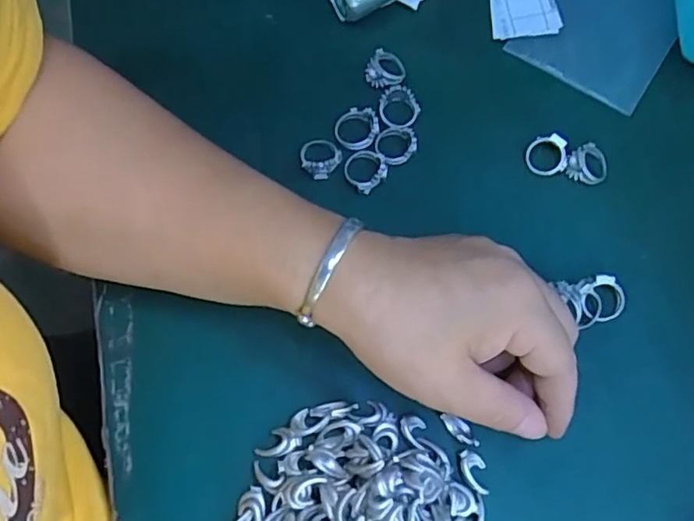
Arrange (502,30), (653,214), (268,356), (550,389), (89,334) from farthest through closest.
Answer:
1. (89,334)
2. (502,30)
3. (653,214)
4. (268,356)
5. (550,389)

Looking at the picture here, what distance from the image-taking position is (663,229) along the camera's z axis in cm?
30.3

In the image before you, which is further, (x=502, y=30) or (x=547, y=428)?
(x=502, y=30)

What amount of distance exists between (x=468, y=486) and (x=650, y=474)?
87 mm

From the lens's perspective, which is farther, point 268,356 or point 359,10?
point 359,10

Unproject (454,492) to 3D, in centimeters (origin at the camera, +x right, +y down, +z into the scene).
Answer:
(4.7, 10.1, 25.6)

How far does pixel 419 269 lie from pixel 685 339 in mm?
156

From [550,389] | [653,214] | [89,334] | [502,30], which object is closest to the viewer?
[550,389]

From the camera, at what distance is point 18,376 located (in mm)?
189

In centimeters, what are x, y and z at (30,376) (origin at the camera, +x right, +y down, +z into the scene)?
(-10.5, 3.8, 19.5)

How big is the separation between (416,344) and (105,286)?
6.42 inches

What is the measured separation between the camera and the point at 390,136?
12.52 inches

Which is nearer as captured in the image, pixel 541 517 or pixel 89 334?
pixel 541 517

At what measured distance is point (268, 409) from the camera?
0.892ft

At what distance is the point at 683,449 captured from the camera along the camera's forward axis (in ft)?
0.90

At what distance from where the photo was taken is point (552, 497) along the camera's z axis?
0.866ft

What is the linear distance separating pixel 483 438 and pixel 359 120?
17.3cm

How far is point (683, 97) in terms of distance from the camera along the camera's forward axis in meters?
0.33

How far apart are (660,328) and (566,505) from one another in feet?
0.33

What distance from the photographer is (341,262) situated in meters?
0.23

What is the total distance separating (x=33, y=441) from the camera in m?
0.19

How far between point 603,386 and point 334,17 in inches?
10.04

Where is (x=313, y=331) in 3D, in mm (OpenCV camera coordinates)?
(-16, 34, 275)
